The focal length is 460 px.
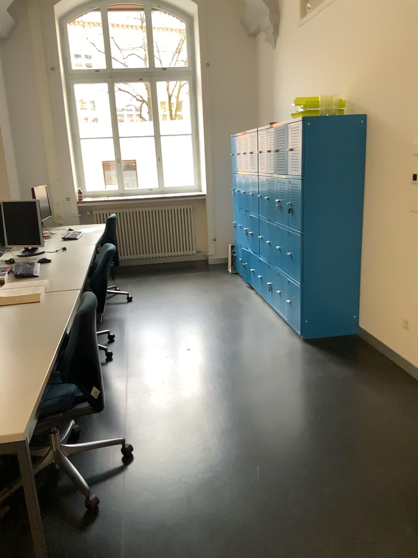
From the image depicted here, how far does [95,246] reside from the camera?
4.35m

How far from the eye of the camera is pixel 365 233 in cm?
362

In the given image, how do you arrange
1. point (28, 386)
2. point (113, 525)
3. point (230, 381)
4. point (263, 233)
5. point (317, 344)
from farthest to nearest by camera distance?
point (263, 233) → point (317, 344) → point (230, 381) → point (113, 525) → point (28, 386)

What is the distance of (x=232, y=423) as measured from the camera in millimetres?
2662

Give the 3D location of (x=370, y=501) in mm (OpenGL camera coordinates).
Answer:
(706, -994, -2018)

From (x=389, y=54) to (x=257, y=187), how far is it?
173 centimetres

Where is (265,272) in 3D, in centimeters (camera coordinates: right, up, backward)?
(56, 0, -450)

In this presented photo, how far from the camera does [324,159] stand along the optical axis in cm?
351

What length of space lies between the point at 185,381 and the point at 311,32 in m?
3.31

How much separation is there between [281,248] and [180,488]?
7.83 feet

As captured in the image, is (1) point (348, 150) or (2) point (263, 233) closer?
(1) point (348, 150)

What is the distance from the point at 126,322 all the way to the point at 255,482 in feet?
8.08

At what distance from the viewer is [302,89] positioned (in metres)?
4.59

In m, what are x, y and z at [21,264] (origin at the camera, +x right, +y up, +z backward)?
(-1.41, 0.07, -3.52)

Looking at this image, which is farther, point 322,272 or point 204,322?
point 204,322

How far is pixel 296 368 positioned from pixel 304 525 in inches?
57.3

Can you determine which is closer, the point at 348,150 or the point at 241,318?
the point at 348,150

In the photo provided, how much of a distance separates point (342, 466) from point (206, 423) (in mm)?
786

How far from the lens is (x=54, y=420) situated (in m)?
2.41

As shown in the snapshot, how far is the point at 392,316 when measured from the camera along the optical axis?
3311mm

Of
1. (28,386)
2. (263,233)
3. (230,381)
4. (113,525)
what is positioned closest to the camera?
(28,386)

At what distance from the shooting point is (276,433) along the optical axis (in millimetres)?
2535

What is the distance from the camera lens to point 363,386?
301cm
